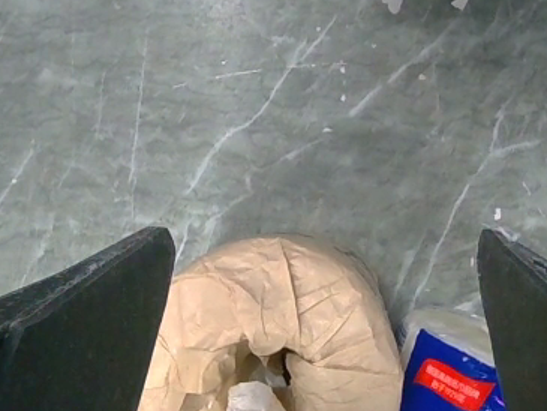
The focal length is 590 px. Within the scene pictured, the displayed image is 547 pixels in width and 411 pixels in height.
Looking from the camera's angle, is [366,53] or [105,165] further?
[105,165]

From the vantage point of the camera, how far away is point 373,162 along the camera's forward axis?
331 millimetres

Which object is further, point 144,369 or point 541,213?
point 541,213

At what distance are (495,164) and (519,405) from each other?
23.3 centimetres

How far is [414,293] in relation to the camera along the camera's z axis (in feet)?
1.087

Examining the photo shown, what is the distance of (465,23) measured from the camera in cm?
32.1

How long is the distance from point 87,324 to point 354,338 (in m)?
0.123

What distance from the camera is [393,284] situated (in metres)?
0.333

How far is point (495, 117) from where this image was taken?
321 mm

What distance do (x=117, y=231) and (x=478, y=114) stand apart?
21.8 cm

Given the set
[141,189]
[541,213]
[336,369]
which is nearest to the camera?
[336,369]

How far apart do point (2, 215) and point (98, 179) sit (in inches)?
2.37

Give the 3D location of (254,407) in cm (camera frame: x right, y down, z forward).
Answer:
(-0.6, 7.1, 21.5)

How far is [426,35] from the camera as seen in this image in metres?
0.324

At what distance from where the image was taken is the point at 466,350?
239mm

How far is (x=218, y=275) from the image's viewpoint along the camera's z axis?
0.223 metres

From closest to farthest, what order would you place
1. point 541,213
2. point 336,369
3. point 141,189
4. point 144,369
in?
point 144,369 → point 336,369 → point 541,213 → point 141,189

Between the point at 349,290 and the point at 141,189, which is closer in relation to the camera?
the point at 349,290

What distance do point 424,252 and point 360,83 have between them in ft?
0.340

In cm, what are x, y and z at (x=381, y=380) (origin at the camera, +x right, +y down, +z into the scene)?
(4.0, 6.4, 21.5)

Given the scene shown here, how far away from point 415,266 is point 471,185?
5.6cm

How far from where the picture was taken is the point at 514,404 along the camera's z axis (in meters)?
0.115

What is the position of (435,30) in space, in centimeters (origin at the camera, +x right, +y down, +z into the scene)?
(9.3, -10.0, 32.3)
